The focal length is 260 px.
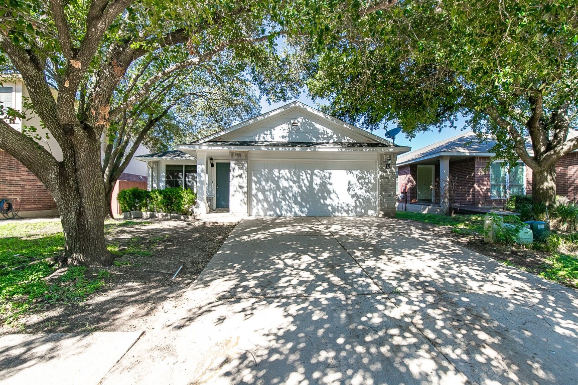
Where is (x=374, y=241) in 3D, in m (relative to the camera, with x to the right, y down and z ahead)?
(2.09, 1.22, 6.45)

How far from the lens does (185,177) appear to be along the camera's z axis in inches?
552

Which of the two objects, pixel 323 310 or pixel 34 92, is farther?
pixel 34 92

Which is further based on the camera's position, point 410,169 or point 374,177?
point 410,169

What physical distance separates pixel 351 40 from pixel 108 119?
4995 mm

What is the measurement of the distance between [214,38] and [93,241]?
17.0 feet

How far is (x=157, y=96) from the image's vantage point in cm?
939

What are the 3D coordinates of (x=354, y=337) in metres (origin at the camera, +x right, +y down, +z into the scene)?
(0.64, 1.42, 2.57)

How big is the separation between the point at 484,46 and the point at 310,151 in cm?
590

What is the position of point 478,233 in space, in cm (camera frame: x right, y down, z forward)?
(535, 115, 738)

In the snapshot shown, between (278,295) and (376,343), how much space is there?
1.43 meters

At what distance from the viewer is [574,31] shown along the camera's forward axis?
4383 mm

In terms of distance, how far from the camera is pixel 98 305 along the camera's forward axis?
3260 millimetres

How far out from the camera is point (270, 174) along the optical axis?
35.3 feet

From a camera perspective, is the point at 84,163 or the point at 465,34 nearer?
the point at 84,163

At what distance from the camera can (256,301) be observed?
11.0 ft

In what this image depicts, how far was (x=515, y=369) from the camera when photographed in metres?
2.15

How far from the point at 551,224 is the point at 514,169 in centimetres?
705

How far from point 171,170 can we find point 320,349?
1372cm

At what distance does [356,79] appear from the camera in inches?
303

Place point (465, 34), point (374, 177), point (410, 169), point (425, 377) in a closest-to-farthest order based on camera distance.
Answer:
point (425, 377), point (465, 34), point (374, 177), point (410, 169)

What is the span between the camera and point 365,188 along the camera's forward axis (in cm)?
1085

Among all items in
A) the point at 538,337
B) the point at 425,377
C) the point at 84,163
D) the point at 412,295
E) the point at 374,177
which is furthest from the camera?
the point at 374,177
